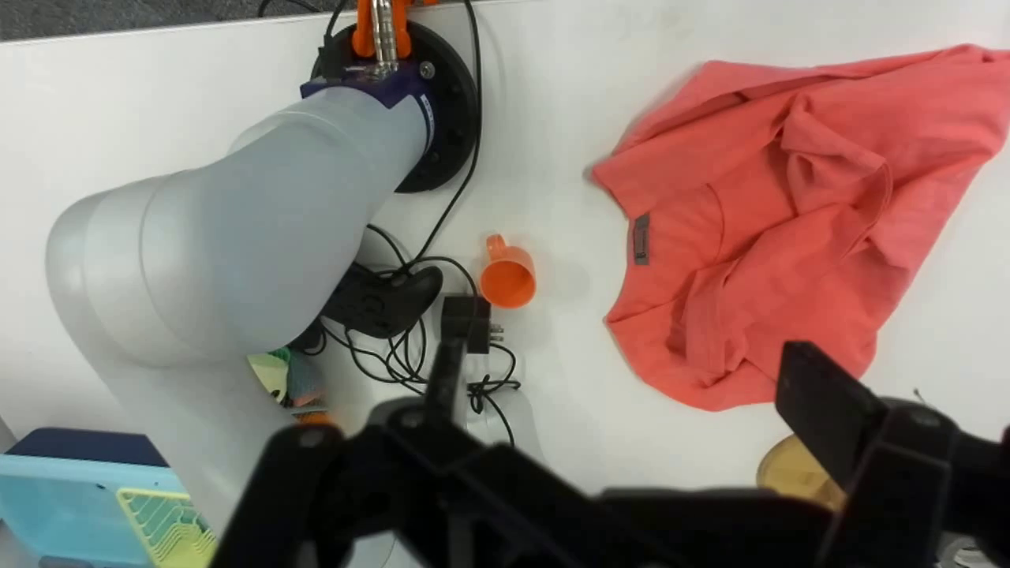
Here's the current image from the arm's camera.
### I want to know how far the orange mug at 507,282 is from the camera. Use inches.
approx. 23.8 inches

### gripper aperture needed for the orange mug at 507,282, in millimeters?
approx. 54 millimeters

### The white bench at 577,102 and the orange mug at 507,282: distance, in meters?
approx. 0.192 meters

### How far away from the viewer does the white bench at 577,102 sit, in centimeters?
approx. 52.6 centimeters

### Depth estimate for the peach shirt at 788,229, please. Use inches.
approx. 20.7 inches

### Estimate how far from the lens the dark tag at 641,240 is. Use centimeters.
approx. 57.8 centimeters

